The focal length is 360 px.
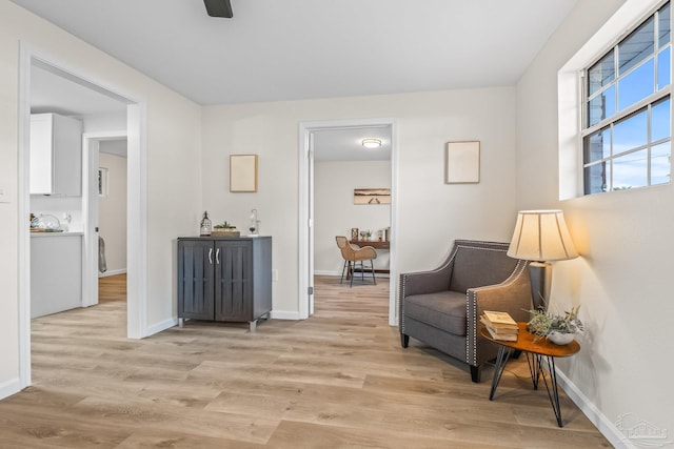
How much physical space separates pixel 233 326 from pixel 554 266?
2848mm

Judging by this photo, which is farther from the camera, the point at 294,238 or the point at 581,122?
the point at 294,238

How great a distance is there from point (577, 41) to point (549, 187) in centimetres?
93

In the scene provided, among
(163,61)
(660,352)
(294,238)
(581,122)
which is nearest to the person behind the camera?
(660,352)

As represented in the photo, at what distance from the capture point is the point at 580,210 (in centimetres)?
207

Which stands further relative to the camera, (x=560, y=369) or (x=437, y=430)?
(x=560, y=369)

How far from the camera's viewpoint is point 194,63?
297 cm

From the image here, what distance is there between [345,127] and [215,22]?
1.70 m

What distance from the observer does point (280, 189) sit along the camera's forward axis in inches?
153

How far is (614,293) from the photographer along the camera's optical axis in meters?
1.73

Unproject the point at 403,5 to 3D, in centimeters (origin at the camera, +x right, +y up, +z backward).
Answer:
(40, 132, -216)

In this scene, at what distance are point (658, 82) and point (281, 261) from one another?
10.6 feet

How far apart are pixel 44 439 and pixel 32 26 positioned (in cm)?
239

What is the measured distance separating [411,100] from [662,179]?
7.90 ft

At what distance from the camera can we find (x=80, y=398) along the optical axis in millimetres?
2109

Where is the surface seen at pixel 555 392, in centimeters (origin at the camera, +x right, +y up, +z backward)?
(110, -85, -181)

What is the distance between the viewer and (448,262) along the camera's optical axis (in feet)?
10.9

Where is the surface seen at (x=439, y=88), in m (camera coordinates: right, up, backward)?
(1.00, 1.32, -3.50)

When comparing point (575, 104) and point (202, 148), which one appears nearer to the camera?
point (575, 104)

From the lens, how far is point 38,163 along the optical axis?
13.7 ft

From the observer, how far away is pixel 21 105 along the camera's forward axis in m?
2.19

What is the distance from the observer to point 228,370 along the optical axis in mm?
2506

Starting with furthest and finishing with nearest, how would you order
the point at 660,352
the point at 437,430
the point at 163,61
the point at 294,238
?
the point at 294,238
the point at 163,61
the point at 437,430
the point at 660,352
